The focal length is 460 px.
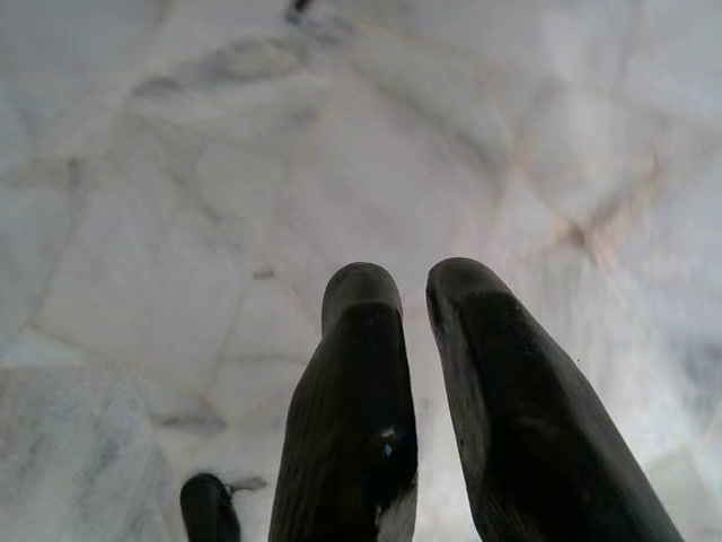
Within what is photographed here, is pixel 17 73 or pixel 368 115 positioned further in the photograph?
pixel 17 73

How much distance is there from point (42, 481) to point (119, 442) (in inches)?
5.04

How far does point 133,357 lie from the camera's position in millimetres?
678

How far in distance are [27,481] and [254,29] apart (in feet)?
2.641

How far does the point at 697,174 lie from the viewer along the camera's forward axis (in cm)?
66.0

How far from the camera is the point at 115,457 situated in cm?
65.8

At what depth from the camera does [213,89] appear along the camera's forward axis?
30.97 inches

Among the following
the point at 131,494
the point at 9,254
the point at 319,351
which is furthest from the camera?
the point at 9,254

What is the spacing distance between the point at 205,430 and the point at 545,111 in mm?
702

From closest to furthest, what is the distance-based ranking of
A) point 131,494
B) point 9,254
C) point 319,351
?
point 319,351
point 131,494
point 9,254

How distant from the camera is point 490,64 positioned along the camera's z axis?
742 mm

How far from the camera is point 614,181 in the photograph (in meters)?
0.666

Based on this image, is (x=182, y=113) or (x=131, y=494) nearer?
(x=131, y=494)

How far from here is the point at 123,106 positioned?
81.1cm

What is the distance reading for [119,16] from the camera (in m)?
0.832

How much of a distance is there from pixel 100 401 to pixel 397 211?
20.66 inches

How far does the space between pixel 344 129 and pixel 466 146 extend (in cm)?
19.1

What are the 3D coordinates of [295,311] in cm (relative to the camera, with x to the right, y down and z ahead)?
(-9.6, 6.2, 66.6)

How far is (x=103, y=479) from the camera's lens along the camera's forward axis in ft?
2.153

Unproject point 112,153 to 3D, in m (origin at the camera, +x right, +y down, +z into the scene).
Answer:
(-0.439, -0.205, 0.797)

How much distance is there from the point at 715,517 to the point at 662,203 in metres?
0.428

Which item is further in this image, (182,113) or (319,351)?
(182,113)

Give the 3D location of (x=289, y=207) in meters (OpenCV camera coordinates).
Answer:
(-0.108, -0.093, 0.691)
